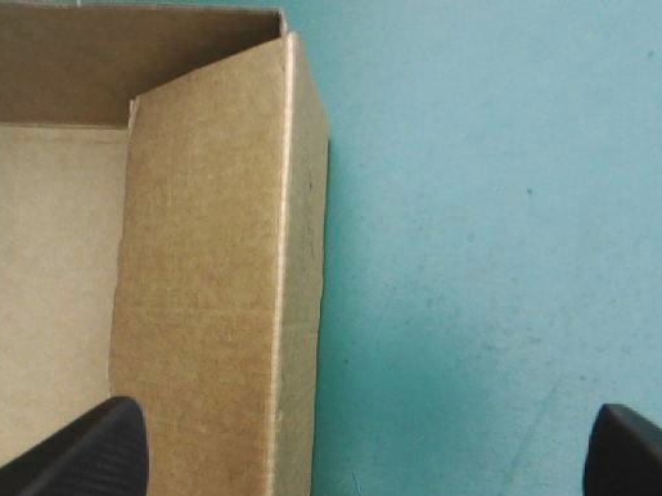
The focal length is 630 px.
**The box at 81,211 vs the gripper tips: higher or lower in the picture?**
Higher.

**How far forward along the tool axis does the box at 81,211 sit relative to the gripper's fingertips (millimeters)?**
Approximately 196mm.

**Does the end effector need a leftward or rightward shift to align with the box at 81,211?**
Left.

